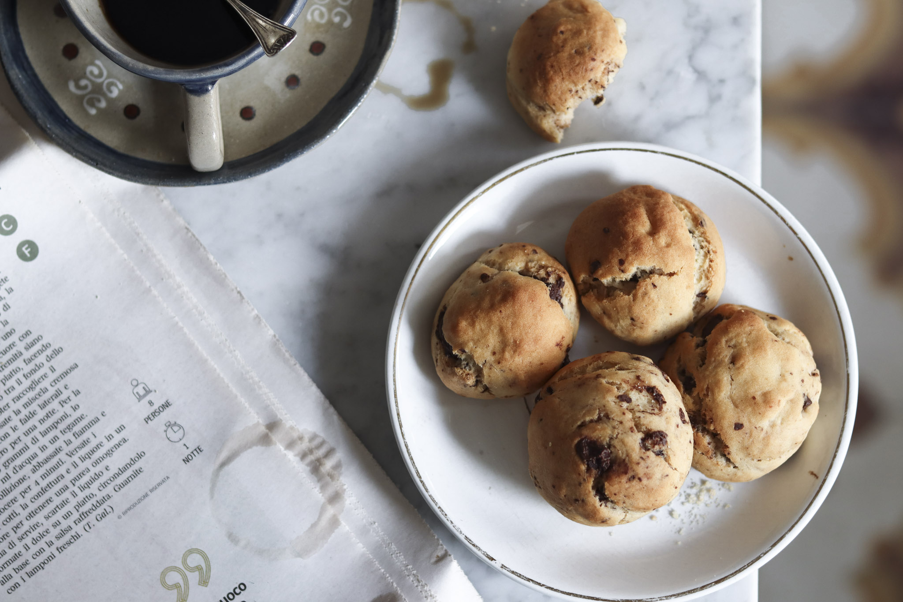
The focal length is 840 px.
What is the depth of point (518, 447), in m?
0.376
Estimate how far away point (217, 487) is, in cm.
37.1
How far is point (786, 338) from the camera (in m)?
0.354
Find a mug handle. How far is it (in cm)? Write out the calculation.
Pixel: (203, 126)
Opposite edges: (200, 84), (207, 170)
Apparent span = sqrt((207 - 200)^2 + (170 - 84)^2) = 86 px
Physical span ≈ 3.4 cm
Distance from the camera = focal length * physical span / apparent span = 840 * 3.4 / 86 = 33.2 cm
